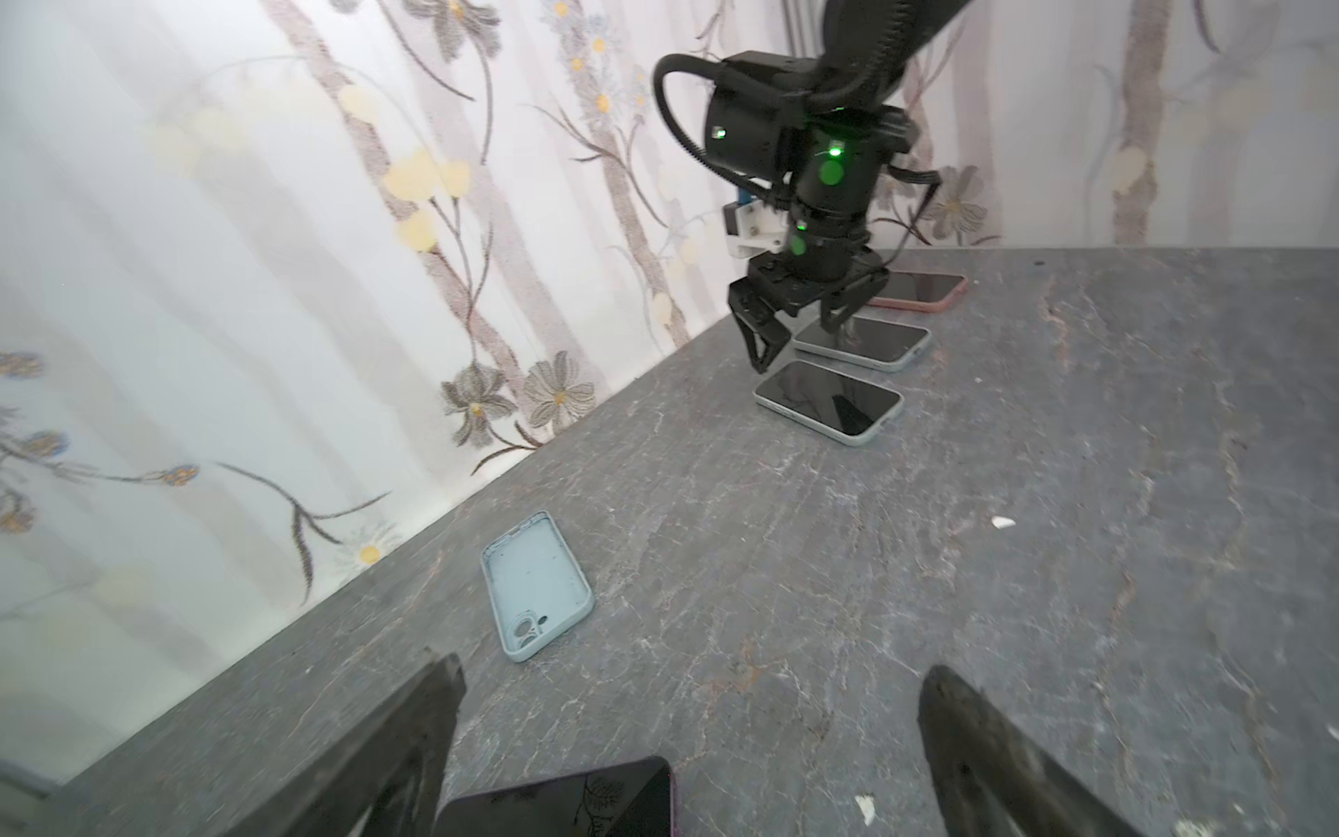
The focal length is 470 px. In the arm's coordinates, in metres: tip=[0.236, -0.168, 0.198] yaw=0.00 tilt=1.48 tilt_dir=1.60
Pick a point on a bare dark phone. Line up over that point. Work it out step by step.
Bare dark phone: pixel (572, 801)
Spot straight below the gripper: below the picture
Offset right in the picture ≈ -0.125 m
Offset up in the picture ≈ 0.064 m
Picture right, in the arm's axes = (cos(yaw), sin(yaw)) = (cos(0.00), sin(0.00)) = (1.000, 0.000)
Picture up, in the arm's axes = (-sin(yaw), cos(yaw)) = (0.000, 1.000)
Move = offset right × picture right + offset up × picture up = -0.125 × (1.000, 0.000) + 0.064 × (0.000, 1.000) = (-0.125, 0.064) m
Goal = tip + move = (0.236, -0.168) + (-0.125, 0.064) = (0.111, -0.104) m
Length of the move = √((-0.125)² + 0.064²) = 0.140 m
Lined up already (within 0.02 m)? 0.140 ≥ 0.02, so no
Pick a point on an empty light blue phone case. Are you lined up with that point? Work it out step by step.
Empty light blue phone case: pixel (535, 583)
Spot straight below the gripper: below the picture
Offset right in the picture ≈ -0.197 m
Offset up in the picture ≈ 0.227 m
Picture right, in the arm's axes = (cos(yaw), sin(yaw)) = (cos(0.00), sin(0.00)) = (1.000, 0.000)
Picture up, in the arm's axes = (-sin(yaw), cos(yaw)) = (0.000, 1.000)
Move = offset right × picture right + offset up × picture up = -0.197 × (1.000, 0.000) + 0.227 × (0.000, 1.000) = (-0.197, 0.227) m
Goal = tip + move = (0.236, -0.168) + (-0.197, 0.227) = (0.039, 0.059) m
Length of the move = √((-0.197)² + 0.227²) = 0.301 m
Lined up (within 0.02 m)? 0.301 ≥ 0.02, so no
